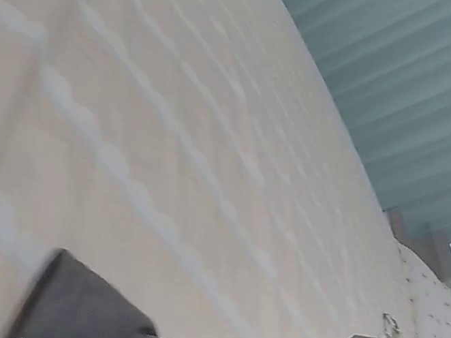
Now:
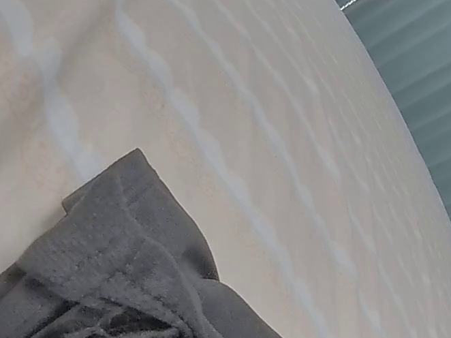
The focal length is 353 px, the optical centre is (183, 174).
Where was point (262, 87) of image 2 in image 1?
[189, 108]
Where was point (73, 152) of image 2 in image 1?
[16, 248]
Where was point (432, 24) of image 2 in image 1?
out of view
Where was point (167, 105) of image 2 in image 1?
[97, 165]
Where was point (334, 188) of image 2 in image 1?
[257, 195]
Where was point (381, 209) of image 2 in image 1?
[302, 199]
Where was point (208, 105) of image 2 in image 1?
[137, 150]
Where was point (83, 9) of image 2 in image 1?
[6, 75]
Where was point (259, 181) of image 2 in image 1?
[186, 215]
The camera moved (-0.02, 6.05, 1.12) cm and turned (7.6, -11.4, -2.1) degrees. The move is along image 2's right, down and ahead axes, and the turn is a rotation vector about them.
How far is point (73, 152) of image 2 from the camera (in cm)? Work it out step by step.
In image 1: (16, 248)
Lens distortion: too large to triangulate
Estimated depth ≈ 14.4 cm
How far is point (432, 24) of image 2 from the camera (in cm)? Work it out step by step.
In image 1: out of view, so can't triangulate
Estimated depth ≈ 120.3 cm
